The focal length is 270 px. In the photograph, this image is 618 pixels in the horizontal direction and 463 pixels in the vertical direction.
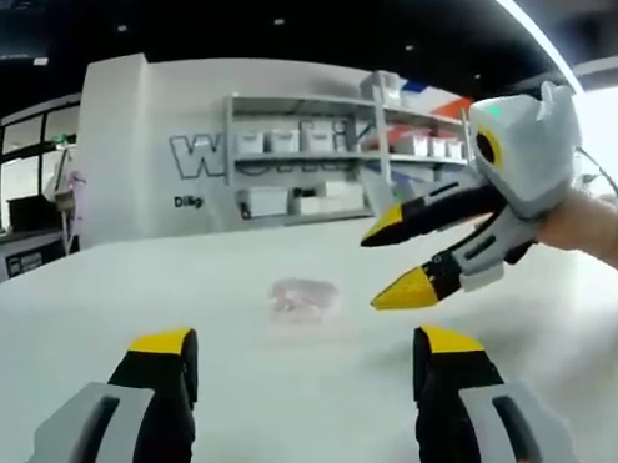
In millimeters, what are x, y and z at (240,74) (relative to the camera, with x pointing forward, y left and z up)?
(3018, 924, 2104)

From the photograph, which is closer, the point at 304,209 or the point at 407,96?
the point at 304,209

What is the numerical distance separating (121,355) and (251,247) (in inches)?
22.28

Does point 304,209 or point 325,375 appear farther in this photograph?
point 304,209

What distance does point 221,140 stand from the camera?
116.55 inches

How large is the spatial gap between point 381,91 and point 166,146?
2.696m

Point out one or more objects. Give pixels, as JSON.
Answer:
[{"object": "small clear resealable bag", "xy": [302, 296]}, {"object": "white table", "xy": [50, 316]}]

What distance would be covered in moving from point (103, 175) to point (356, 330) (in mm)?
3271

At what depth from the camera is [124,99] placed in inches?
93.26

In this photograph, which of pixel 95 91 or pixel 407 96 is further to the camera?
pixel 407 96

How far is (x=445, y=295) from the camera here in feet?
0.581

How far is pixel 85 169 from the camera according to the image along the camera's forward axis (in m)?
2.206

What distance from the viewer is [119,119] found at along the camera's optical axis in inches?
93.07

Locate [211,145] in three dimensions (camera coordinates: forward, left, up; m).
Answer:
(2.922, 1.178, 1.030)

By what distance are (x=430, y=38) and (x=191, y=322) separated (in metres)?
4.131

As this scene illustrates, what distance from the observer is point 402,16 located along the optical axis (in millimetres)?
2401

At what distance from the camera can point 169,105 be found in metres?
2.695

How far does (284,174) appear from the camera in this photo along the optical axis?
3053 mm
